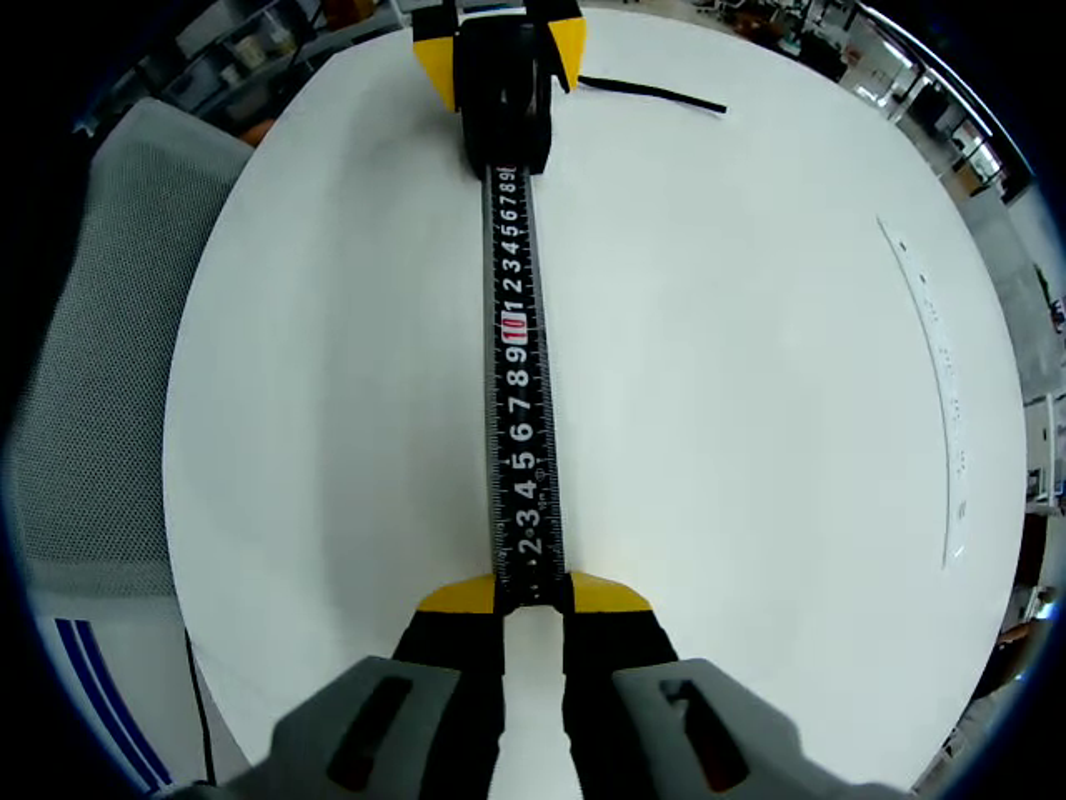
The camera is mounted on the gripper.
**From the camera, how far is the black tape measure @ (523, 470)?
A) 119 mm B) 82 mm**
A

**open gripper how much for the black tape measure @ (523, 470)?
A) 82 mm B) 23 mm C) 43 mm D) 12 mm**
B

